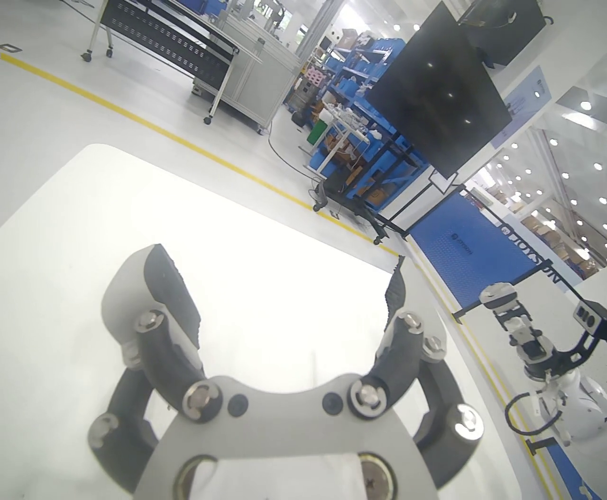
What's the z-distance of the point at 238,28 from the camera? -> Its depth is about 2.20 m.
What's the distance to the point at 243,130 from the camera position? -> It's 2.74 m away.
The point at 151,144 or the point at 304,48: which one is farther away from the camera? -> The point at 304,48 is further away.
